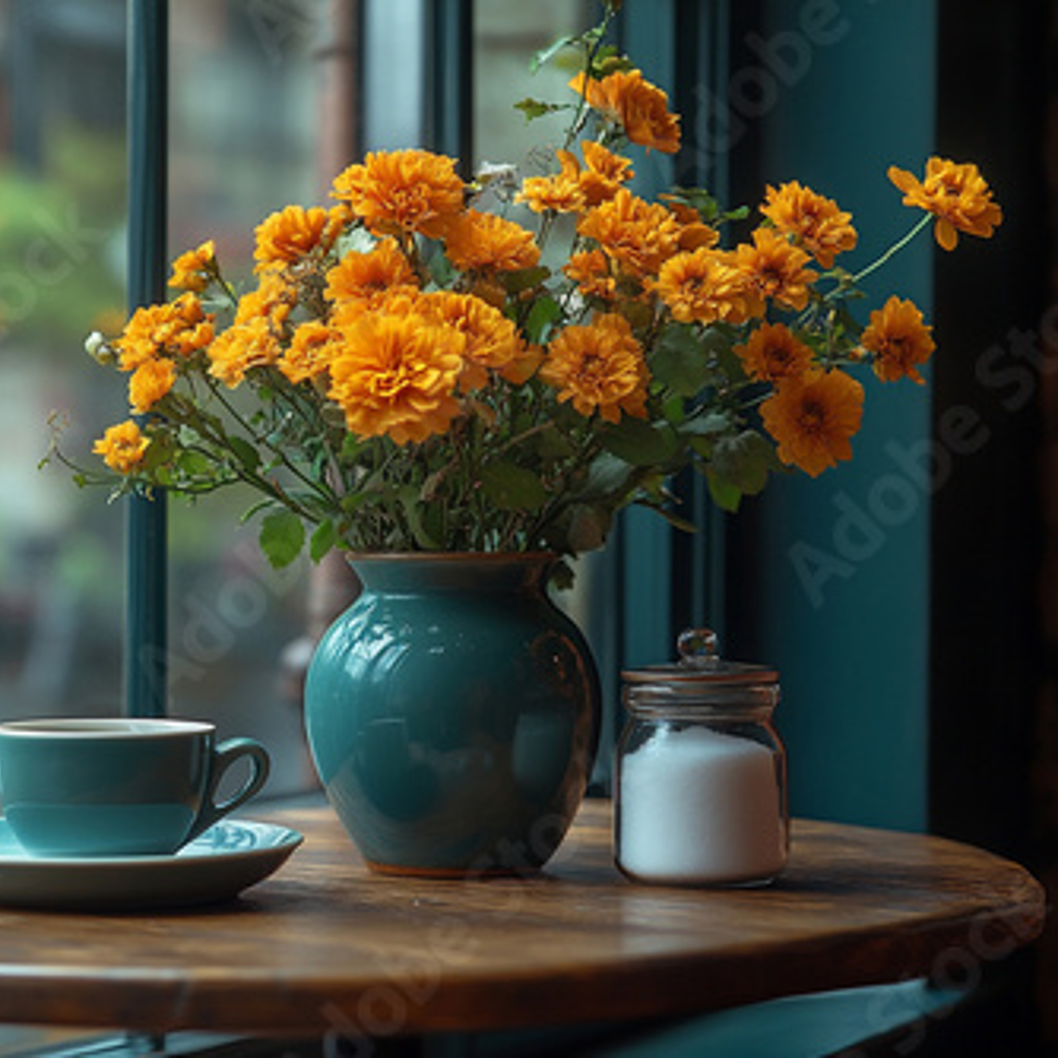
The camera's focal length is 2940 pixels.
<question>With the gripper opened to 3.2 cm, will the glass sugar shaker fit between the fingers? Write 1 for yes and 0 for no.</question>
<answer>0</answer>
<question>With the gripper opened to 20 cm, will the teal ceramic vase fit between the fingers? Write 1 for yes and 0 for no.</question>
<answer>1</answer>
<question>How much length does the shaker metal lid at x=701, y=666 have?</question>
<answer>6.4 cm</answer>
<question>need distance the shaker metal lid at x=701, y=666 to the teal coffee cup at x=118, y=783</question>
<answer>25.9 cm</answer>
